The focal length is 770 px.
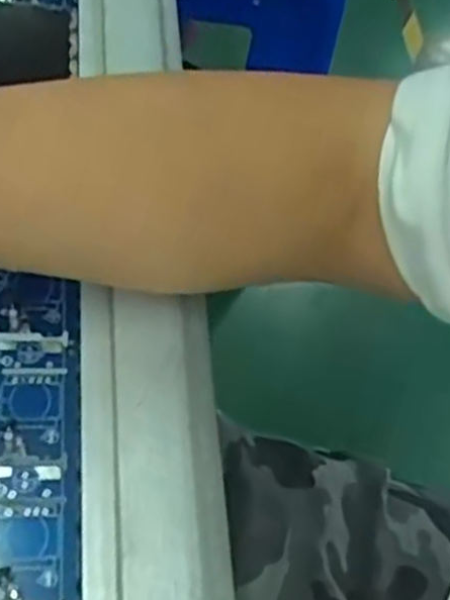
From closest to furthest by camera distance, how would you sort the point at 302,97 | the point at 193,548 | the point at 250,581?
the point at 193,548
the point at 302,97
the point at 250,581

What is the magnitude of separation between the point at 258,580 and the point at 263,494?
0.152ft

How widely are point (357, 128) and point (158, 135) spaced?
2.90 inches

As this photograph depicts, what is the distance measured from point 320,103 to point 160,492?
0.151 m

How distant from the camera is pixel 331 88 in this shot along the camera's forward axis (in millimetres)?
289

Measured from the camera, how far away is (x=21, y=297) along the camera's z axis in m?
0.306

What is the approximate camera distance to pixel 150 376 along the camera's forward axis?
0.287m

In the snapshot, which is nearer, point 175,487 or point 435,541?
point 175,487

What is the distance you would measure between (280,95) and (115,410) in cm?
13.0

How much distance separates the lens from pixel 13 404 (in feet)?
0.928

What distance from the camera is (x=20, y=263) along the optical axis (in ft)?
0.873

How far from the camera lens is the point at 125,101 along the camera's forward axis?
264mm

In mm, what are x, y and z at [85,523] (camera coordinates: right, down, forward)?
(-48, 77, 263)

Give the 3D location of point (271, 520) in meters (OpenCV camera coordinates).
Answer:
(0.025, 0.118, 0.416)

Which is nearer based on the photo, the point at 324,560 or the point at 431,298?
the point at 431,298

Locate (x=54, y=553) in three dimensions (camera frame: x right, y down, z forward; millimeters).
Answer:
(-58, 86, 259)

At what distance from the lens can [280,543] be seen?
408 millimetres

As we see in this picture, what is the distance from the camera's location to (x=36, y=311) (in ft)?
0.995

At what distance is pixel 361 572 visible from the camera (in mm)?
402

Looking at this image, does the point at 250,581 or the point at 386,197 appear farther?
the point at 250,581

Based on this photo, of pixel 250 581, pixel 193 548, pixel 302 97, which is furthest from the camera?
pixel 250 581

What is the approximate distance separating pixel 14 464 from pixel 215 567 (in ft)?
0.260

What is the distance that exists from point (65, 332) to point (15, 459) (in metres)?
0.054
